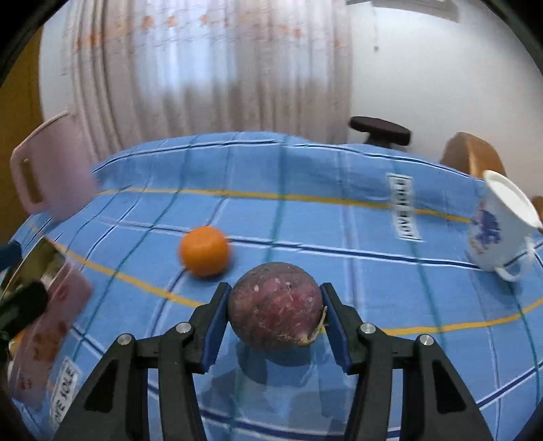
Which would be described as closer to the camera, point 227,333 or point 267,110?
point 227,333

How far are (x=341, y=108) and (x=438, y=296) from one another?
2.268 metres

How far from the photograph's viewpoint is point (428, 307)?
13.5cm

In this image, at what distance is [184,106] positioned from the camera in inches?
36.01

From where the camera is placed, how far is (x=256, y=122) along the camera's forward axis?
120.5 centimetres

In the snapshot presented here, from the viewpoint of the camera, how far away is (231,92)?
41.10 inches

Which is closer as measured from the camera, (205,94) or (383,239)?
(383,239)

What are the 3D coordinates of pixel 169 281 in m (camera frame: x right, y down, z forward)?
(-0.096, 0.044, 0.171)

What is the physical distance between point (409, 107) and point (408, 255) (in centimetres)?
229.3

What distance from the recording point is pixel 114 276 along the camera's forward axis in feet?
0.555

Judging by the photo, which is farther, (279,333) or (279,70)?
(279,70)

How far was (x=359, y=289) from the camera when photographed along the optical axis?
0.158 metres

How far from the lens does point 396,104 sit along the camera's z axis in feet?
5.262

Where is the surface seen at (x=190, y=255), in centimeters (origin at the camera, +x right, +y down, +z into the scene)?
(-6.9, 1.9, 16.3)

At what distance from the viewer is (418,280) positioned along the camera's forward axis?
6.21 inches

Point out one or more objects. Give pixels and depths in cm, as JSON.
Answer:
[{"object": "orange", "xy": [204, 250], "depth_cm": 16.3}, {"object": "round dark purple fruit", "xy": [276, 307], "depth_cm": 8.6}]

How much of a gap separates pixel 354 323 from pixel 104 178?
1.727 feet

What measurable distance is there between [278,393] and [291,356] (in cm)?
2.8
